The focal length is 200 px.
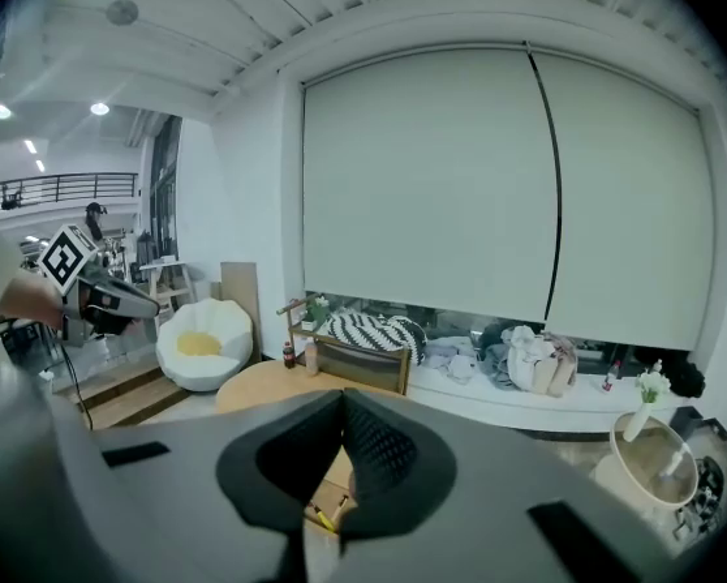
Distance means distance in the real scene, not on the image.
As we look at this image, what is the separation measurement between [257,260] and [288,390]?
45.23 inches

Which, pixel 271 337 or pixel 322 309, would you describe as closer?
pixel 322 309

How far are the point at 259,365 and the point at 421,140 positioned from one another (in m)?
1.715

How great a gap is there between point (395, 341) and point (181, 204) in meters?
3.401

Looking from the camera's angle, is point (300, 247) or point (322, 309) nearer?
point (322, 309)

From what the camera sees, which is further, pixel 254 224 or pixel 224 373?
pixel 254 224

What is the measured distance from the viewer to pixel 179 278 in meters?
1.682

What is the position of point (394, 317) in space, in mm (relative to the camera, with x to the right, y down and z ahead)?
(166, 141, 1060)

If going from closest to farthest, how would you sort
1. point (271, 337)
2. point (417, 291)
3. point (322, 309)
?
point (322, 309)
point (417, 291)
point (271, 337)

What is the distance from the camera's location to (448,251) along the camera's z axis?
1.149 metres

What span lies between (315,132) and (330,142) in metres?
0.194

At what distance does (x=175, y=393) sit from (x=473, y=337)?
8.004 ft

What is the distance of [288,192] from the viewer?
1359 millimetres

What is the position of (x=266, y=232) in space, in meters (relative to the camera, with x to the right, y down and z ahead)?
(-0.767, -0.474, 1.431)

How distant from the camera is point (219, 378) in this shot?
1.225m

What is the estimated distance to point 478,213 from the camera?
1034 millimetres

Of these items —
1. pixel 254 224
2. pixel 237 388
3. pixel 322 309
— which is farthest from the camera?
pixel 254 224

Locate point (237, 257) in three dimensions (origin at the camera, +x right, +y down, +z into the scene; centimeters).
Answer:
(-119.6, -33.2, 165.8)

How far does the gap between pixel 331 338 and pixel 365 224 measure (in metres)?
0.798

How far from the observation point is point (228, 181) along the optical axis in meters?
1.523

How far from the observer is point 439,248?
1168mm

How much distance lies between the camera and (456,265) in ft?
3.764

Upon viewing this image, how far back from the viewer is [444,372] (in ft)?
3.741
